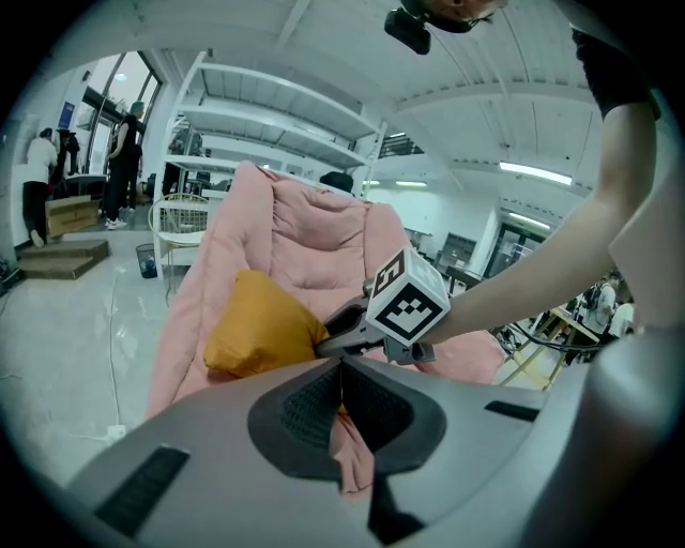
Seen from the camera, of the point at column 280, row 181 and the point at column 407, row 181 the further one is the point at column 407, row 181.
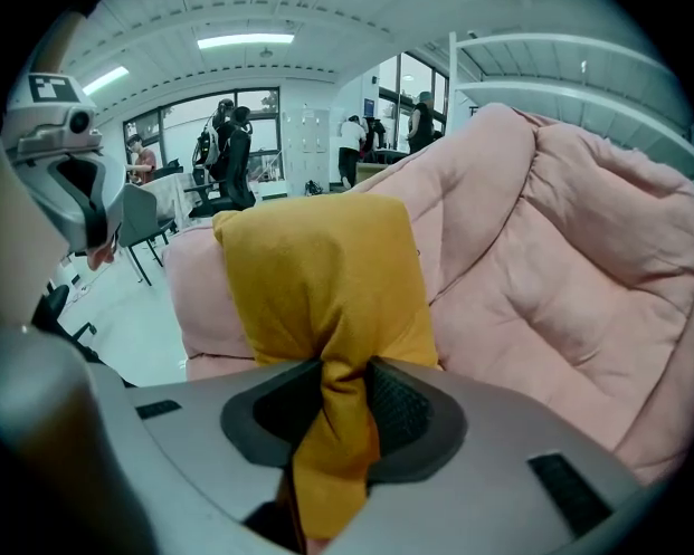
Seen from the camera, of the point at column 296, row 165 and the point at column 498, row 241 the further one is the point at column 296, row 165.
